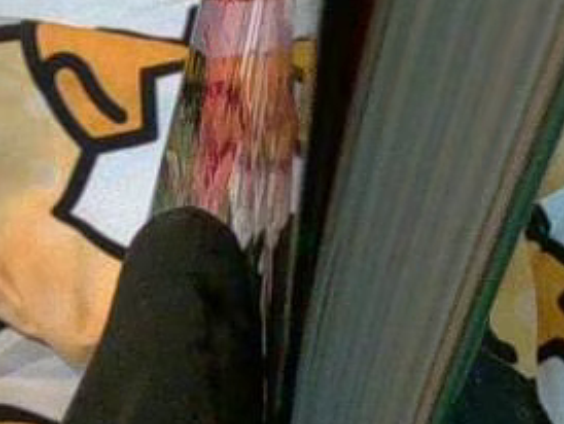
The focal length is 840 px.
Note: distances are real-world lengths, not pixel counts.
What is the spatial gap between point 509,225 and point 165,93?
23.1 centimetres

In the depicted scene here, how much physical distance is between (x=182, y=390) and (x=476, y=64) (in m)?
0.032

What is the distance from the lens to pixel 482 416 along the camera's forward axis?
2.64 inches

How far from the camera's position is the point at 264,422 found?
66mm

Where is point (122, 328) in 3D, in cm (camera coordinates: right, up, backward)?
(-1.4, -1.0, -7.2)

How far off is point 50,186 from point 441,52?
0.218 metres

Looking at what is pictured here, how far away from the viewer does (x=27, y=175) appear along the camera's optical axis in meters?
0.259

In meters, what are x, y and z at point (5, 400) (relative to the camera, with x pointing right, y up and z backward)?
(-0.071, -0.048, -0.211)

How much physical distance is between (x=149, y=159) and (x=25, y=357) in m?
0.077

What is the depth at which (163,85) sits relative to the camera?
0.923ft

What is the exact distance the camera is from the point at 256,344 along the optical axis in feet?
0.235

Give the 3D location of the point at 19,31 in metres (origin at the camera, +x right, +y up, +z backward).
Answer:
(-0.090, 0.061, -0.276)

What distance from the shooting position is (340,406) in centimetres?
6.2

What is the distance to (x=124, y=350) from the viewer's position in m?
0.069

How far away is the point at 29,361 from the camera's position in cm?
22.3

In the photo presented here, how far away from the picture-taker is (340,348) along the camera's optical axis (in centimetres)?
6.1
